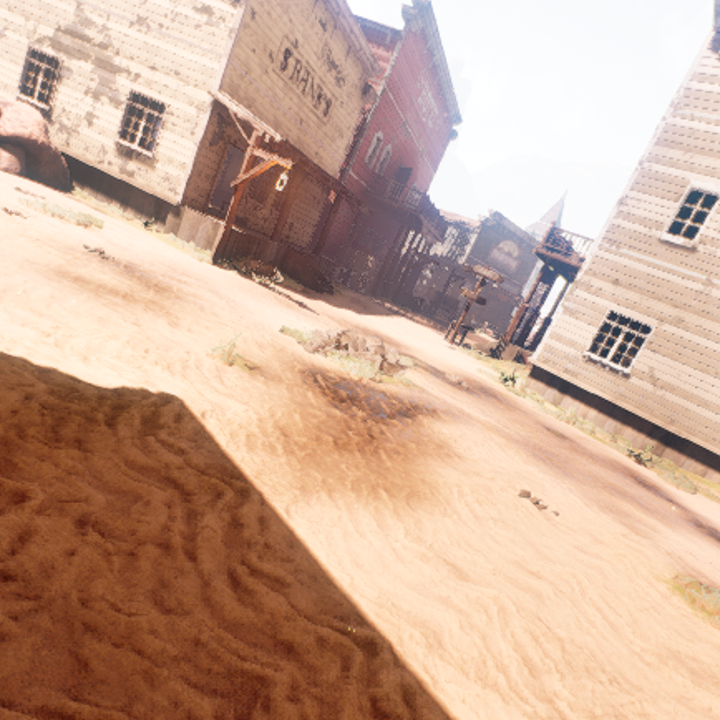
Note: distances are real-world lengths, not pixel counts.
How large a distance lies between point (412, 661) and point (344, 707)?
613mm

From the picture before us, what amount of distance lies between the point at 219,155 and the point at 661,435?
15.4 metres

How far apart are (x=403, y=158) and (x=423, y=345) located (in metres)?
19.1

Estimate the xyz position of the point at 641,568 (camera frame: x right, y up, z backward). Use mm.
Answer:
(2966, -2219, -5573)

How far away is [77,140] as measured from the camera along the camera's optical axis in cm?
1640

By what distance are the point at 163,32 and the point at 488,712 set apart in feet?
58.6

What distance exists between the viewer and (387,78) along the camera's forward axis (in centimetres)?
2523

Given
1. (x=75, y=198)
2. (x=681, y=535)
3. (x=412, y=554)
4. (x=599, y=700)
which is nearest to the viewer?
(x=599, y=700)

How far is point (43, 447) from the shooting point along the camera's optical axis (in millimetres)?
3096

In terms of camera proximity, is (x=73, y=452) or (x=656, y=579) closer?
(x=73, y=452)

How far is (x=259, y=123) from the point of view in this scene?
48.4ft

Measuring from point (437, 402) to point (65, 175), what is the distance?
42.9 ft

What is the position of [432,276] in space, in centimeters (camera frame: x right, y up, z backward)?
(599, 690, -4562)

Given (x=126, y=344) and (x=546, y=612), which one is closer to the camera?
(x=546, y=612)

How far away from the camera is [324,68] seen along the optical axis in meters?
19.7

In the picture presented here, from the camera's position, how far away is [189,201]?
629 inches

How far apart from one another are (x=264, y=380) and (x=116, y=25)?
1485 cm

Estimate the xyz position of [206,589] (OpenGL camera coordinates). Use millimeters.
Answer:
(-778, -1165, -2578)

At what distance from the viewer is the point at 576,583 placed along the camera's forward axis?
456cm

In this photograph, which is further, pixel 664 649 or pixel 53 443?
pixel 664 649

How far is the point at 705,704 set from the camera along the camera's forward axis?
3.58 metres

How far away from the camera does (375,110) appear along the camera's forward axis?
84.1ft

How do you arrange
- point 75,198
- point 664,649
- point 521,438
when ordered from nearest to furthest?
point 664,649 < point 521,438 < point 75,198
